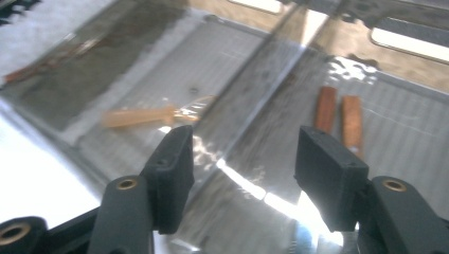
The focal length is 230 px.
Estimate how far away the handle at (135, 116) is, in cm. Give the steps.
True size: about 7.8 cm
Edges: (103, 117), (173, 115)
Size in pixels = sqrt((173 - 103)^2 + (117 - 115)^2) = 70 px
Distance = focal length * true size / size in pixels = 230 * 7.8 / 70 = 25.6 cm
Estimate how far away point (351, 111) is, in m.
0.22
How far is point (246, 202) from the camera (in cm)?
19.9
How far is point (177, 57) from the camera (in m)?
0.31
